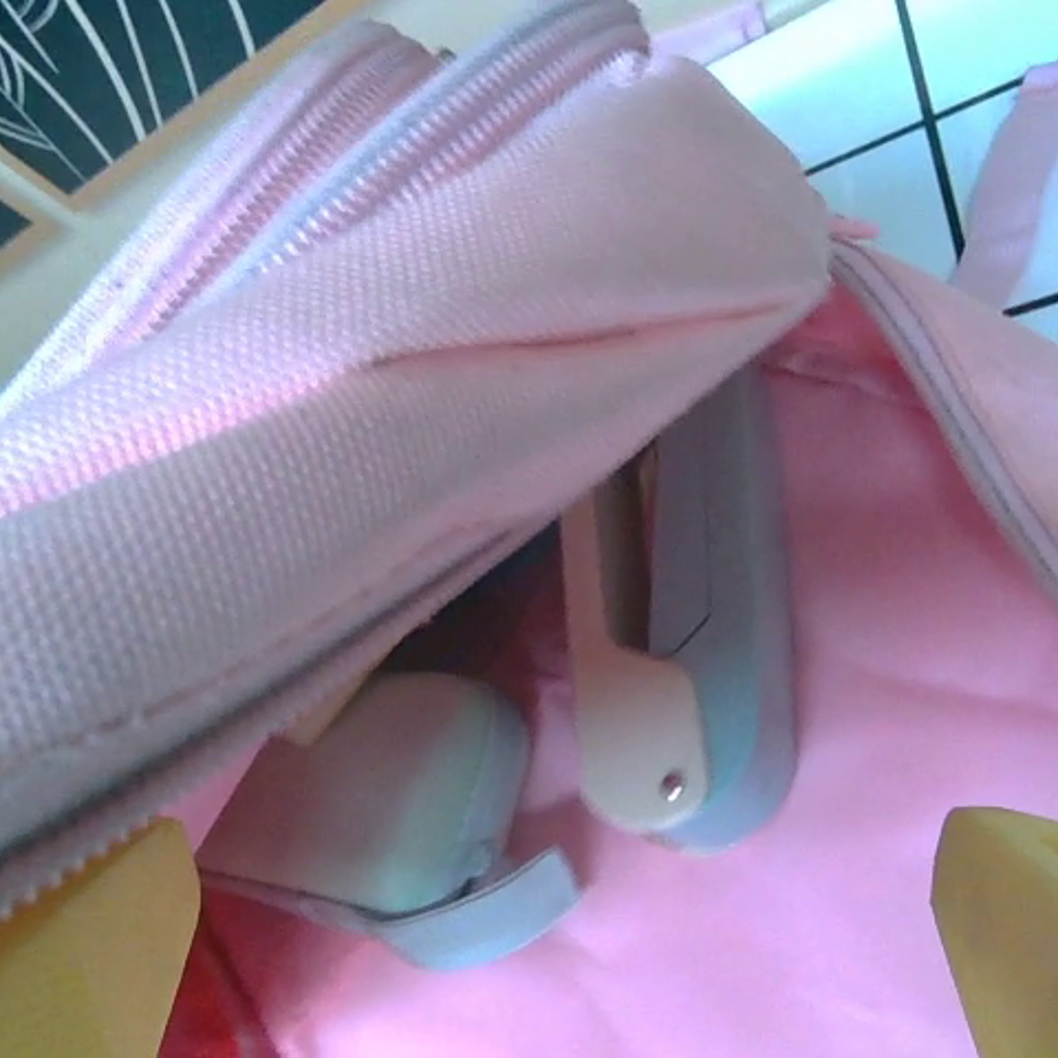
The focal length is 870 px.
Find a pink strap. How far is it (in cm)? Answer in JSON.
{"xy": [1056, 93], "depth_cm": 30.7}
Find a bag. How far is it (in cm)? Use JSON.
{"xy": [131, 538], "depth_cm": 6.8}
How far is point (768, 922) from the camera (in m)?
0.215
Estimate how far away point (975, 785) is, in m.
0.202
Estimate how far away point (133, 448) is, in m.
0.072
